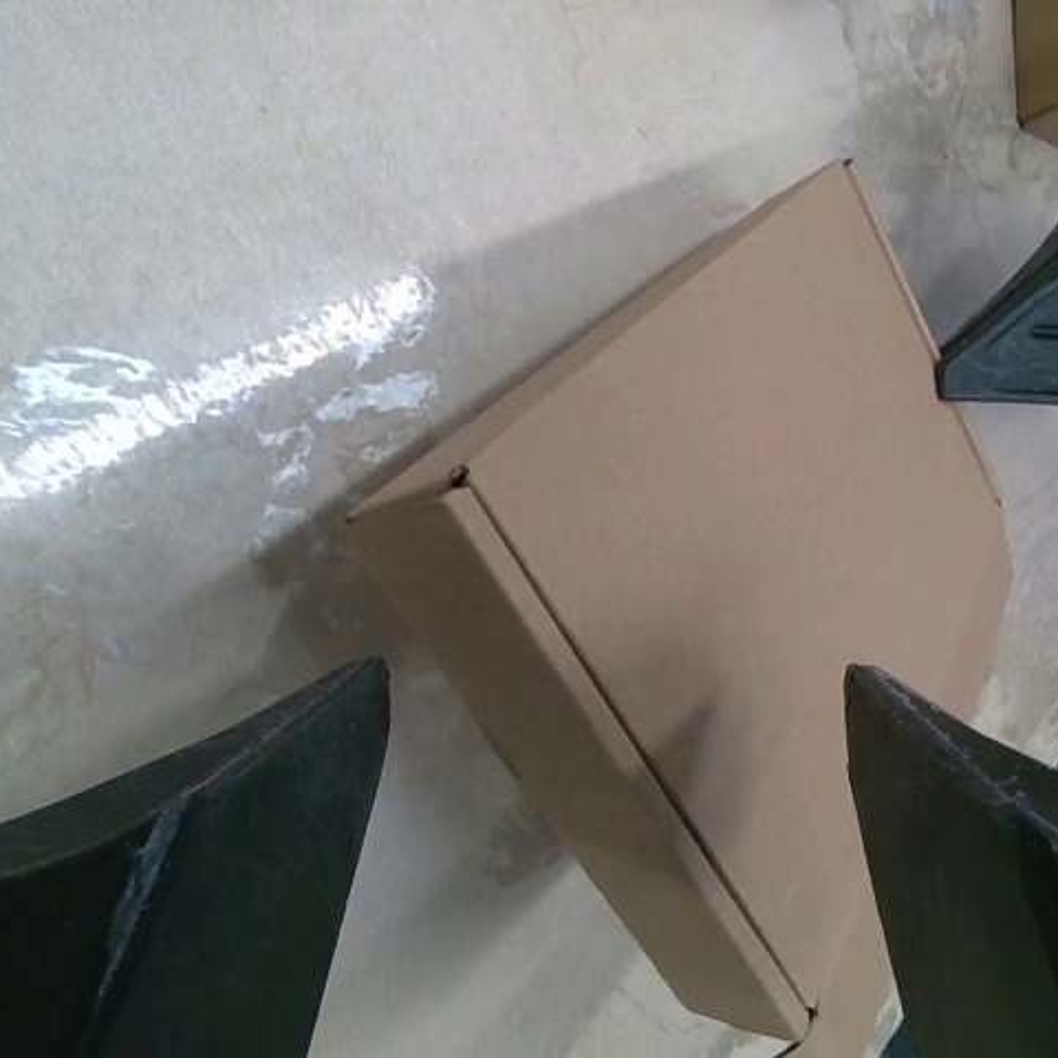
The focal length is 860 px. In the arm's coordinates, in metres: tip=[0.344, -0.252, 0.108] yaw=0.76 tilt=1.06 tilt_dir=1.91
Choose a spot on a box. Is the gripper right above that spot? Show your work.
Box: pixel (730, 501)
Going straight down, the gripper lands at: (612, 677)
Offset right in the image ≈ 0.038 m
Offset up in the image ≈ 0.034 m
Image right, in the arm's axes = (cos(yaw), sin(yaw)) = (cos(0.76), sin(0.76)) = (0.725, 0.689)
Image up, in the arm's axes = (-sin(yaw), cos(yaw)) = (-0.689, 0.725)
Move = offset right · image right + offset up · image up = 0.038 · (0.725, 0.689) + 0.034 · (-0.689, 0.725) = (0.004, 0.051) m
Target = tip + move = (0.344, -0.252) + (0.004, 0.051) = (0.348, -0.201) m
Length of the move = √(0.004² + 0.051²) = 0.051 m
Lined up (within 0.02 m)? 0.051 ≥ 0.02, so no
